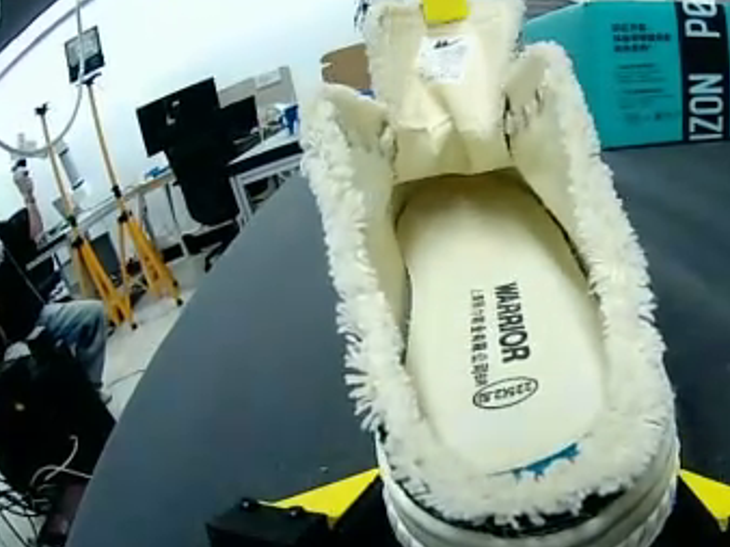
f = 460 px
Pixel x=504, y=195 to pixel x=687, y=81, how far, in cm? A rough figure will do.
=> about 33cm
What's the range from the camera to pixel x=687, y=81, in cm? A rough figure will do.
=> about 32cm
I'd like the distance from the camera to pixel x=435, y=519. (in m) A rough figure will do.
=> about 0.07m
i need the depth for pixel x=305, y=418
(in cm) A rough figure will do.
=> about 16cm
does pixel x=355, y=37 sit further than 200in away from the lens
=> no
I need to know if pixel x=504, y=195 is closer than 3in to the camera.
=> no
